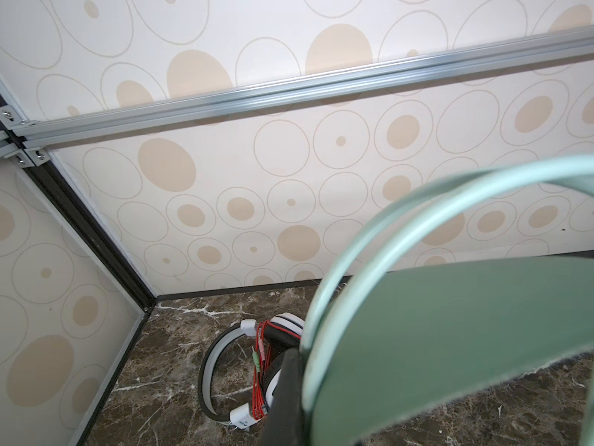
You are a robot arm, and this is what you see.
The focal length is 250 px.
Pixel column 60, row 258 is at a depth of 51.2 centimetres.
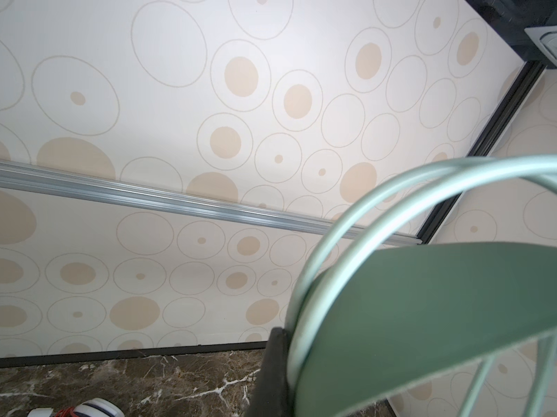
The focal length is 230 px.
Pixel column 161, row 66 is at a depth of 37.6 centimetres.
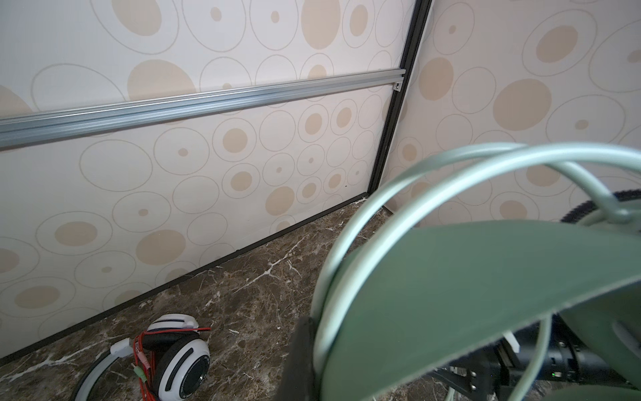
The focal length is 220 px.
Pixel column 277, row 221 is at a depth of 76.3 centimetres.
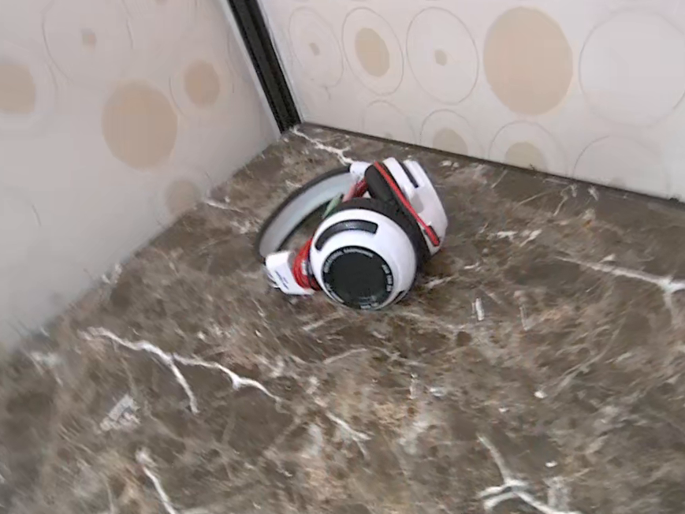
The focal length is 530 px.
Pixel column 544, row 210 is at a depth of 54.5 centimetres.
